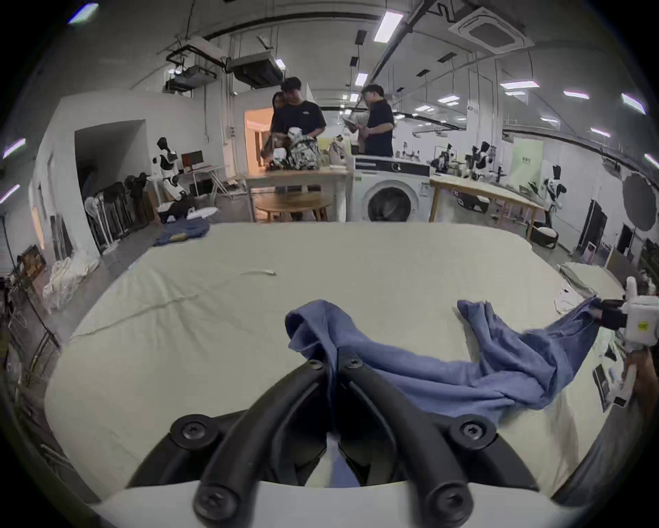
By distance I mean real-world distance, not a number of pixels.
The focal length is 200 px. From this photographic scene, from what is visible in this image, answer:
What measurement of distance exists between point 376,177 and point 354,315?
113.9cm

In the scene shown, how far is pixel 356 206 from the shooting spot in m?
1.391

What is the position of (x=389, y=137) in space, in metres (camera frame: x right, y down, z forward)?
(0.619, -1.324, 1.710)

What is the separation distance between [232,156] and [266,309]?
6.355 m

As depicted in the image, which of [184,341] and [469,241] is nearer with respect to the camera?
[184,341]

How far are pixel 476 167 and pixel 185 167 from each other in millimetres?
6834

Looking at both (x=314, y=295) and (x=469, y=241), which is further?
(x=469, y=241)

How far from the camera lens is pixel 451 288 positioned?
0.490 meters

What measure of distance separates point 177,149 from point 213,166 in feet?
3.919

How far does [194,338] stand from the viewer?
33.3 centimetres

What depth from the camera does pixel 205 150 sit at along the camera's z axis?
4.341 metres

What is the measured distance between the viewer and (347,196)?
1.420 meters

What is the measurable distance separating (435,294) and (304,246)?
0.450 metres

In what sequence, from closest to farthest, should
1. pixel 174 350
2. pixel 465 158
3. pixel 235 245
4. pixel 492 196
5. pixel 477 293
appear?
pixel 174 350, pixel 477 293, pixel 235 245, pixel 492 196, pixel 465 158

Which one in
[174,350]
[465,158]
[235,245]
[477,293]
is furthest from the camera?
[465,158]

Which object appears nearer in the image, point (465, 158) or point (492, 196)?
point (492, 196)

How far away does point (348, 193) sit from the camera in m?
1.390

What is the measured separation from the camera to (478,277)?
52.9 centimetres

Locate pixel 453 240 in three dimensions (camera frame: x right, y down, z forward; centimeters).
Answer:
(55.2, -10.7, 75.8)

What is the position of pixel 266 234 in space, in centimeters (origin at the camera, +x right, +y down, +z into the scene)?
(-26.0, -12.0, 76.6)

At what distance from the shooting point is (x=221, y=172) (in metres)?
4.671

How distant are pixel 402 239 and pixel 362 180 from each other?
71.7 centimetres

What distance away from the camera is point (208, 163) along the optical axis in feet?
14.891
